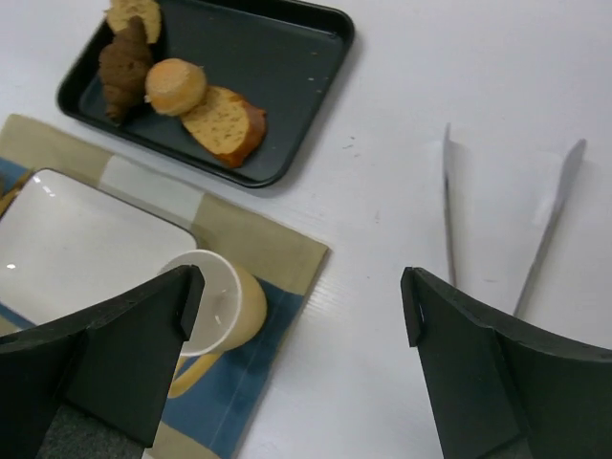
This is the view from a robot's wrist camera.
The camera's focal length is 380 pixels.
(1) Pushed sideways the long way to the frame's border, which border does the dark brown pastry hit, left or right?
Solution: right
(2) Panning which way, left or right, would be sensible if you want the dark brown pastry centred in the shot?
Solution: left
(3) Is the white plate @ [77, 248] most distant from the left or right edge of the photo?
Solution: right
